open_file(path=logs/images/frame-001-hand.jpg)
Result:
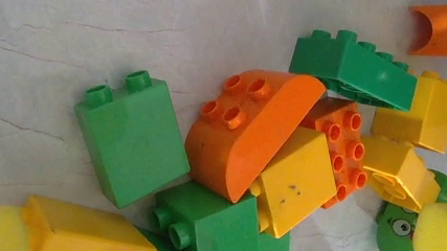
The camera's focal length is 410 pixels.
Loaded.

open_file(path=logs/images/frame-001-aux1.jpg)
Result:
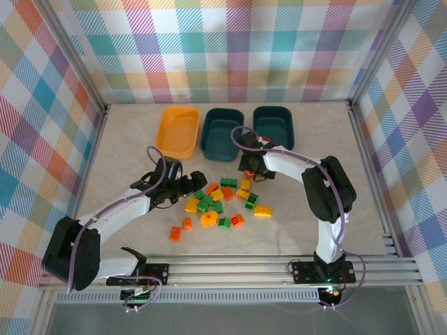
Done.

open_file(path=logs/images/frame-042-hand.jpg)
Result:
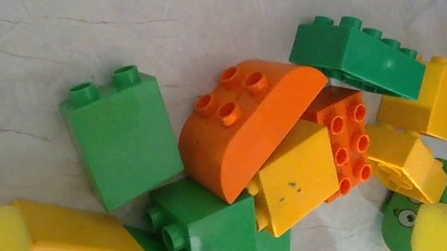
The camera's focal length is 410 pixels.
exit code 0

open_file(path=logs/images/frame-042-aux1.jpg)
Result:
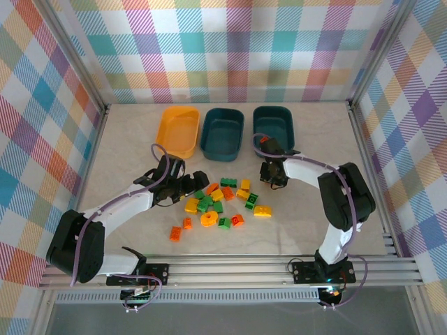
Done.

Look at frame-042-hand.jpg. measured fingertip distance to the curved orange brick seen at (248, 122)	58 millimetres
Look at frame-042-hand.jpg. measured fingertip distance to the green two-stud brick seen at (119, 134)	57 millimetres
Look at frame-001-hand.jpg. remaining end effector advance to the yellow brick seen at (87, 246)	19 millimetres
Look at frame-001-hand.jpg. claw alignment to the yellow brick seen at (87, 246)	39 millimetres left and 29 millimetres down
